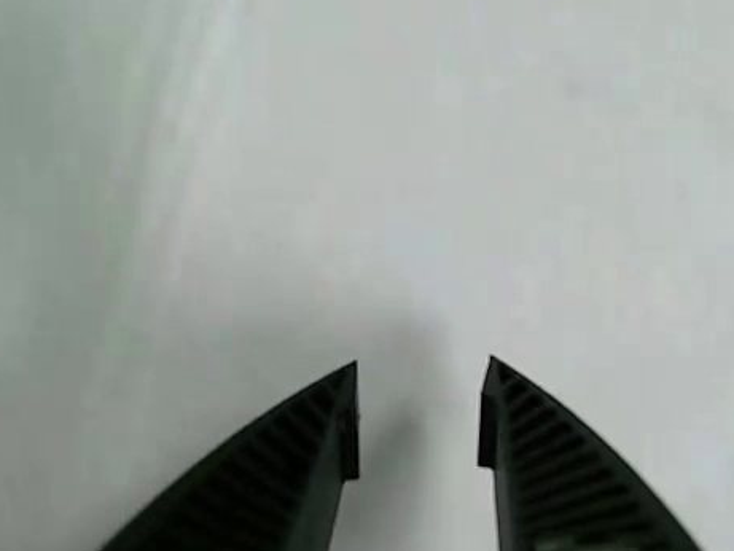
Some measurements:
1. I'd like the distance from the camera to the point at (214, 368).
The picture puts the point at (214, 368) at a depth of 162 mm.
2. Compute the depth of the point at (714, 311) in camera coordinates.
The depth of the point at (714, 311) is 151 mm.
3. Along the viewing direction, how far away is the point at (416, 437)?
The camera depth at the point at (416, 437) is 156 mm.
4. Estimate how far from the lens the point at (591, 367) is.
Measured from the camera, the point at (591, 367) is 153 mm away.
5. The point at (167, 516) and the point at (519, 164): how much farther off is the second one?
Behind the point at (167, 516), at a greater camera distance, sits the point at (519, 164), by 71 mm.
6. Please report the distance between the lens and the point at (416, 494).
The point at (416, 494) sits 154 mm from the camera.
7. Not the pixel distance, the real one: how far is the point at (416, 437) from the point at (416, 494)?
The point at (416, 494) lies at a distance from the point at (416, 437) of about 12 mm.
